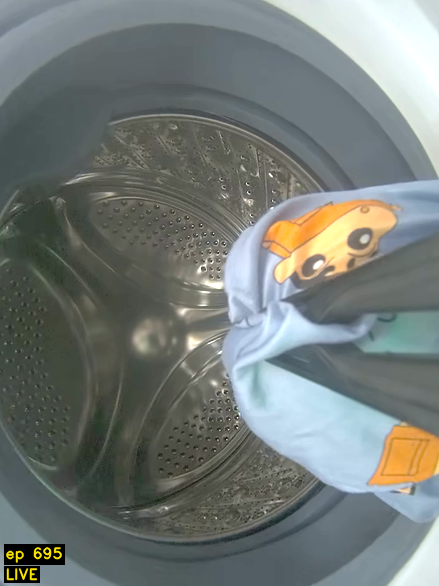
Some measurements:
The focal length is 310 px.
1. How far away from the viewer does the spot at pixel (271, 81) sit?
19.8 cm
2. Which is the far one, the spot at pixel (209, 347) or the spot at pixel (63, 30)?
The spot at pixel (209, 347)
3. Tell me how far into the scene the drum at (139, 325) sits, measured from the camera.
41.9 cm
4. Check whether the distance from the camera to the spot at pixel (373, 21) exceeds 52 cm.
No
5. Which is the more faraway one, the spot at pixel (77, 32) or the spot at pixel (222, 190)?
The spot at pixel (222, 190)
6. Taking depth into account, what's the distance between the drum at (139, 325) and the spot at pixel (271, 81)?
31.2 cm
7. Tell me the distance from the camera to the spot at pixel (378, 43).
22.8 cm
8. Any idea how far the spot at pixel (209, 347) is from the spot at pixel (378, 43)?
36.4 cm
